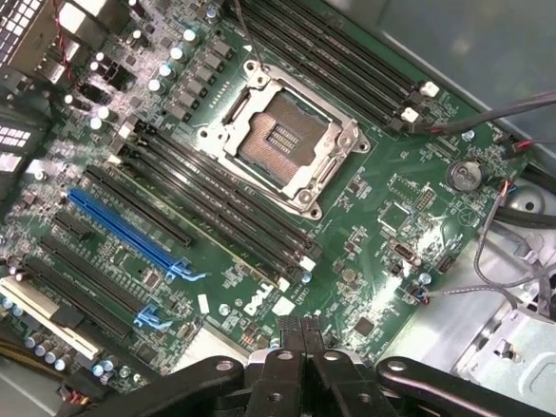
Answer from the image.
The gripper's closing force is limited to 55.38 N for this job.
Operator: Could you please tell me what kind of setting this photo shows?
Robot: Inside a desktop computer case
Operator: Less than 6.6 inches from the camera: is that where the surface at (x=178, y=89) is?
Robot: nope
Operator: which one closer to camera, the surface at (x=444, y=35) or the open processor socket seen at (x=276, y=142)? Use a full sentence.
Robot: Between the surface at (x=444, y=35) and the open processor socket seen at (x=276, y=142), the one that comes first in depth is the surface at (x=444, y=35).
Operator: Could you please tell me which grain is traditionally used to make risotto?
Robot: Rice, such as arborio
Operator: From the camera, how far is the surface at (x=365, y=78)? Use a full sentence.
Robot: In this image, the depth of the surface at (x=365, y=78) is roughly 9.9 inches.
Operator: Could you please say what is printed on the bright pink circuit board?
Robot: The circuit board is green, not pink.
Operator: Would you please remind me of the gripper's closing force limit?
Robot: 55.38 N
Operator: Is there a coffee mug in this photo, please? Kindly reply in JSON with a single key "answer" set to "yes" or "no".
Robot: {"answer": "no"}
